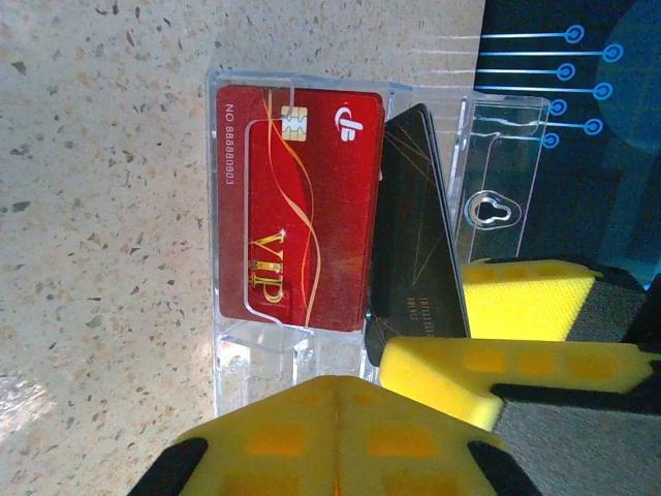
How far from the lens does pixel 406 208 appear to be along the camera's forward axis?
0.138 m

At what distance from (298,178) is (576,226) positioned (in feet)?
1.494

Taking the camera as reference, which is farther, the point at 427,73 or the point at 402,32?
the point at 427,73

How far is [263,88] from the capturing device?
5.16 inches

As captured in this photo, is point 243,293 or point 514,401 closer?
point 514,401

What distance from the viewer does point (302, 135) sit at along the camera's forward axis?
0.440 ft

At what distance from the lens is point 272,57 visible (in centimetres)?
15.8

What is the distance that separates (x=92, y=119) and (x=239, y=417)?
0.086m

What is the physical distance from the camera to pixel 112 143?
4.34 inches

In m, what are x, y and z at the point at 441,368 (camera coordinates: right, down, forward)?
(0.028, 0.030, 0.100)

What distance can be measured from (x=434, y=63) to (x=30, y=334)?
1.064ft

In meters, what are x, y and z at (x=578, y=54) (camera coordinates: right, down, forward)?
(0.265, -0.206, 0.425)

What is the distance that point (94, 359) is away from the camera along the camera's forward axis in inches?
4.71

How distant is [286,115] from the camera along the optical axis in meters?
0.133

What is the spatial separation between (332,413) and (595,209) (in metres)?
0.502

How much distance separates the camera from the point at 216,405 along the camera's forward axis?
175mm
